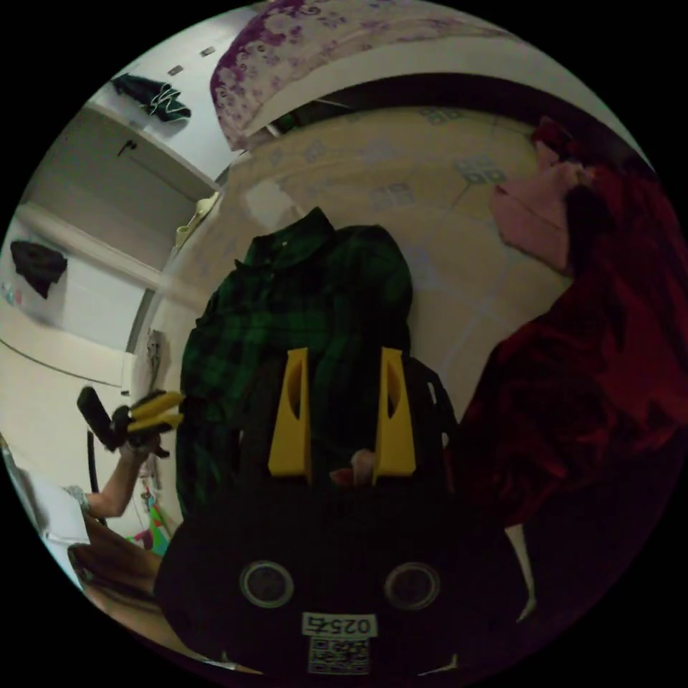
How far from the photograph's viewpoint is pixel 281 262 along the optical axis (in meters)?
0.32

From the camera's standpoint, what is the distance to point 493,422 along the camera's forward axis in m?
0.15

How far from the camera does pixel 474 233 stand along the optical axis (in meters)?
0.21

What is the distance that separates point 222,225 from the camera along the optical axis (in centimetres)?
66.3

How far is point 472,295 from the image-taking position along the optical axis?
0.20 metres

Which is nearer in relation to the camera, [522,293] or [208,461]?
[522,293]

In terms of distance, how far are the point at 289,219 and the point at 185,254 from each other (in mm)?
1057

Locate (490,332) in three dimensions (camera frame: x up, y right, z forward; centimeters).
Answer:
(2.1, 15.4, 18.3)

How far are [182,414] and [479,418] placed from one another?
1.894 ft

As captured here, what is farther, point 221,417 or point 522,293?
point 221,417

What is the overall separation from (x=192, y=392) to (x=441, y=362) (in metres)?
0.46

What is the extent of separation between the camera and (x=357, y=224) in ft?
1.00

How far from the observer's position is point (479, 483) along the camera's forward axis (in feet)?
0.44

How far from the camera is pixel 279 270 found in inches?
12.81

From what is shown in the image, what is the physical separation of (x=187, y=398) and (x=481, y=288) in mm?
595

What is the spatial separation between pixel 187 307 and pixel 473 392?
2.881ft

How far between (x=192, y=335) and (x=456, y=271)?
1.731 feet

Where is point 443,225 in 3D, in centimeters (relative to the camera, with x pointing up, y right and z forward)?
(18.0, 13.8, 23.5)

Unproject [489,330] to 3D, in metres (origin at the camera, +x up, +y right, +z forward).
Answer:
(0.023, 0.154, 0.184)

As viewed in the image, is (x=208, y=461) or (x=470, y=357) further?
(x=208, y=461)

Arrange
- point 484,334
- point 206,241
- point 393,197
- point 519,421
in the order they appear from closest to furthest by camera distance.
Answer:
1. point 519,421
2. point 484,334
3. point 393,197
4. point 206,241

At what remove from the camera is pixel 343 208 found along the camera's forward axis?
33.1 centimetres

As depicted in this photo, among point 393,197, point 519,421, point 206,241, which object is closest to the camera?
point 519,421
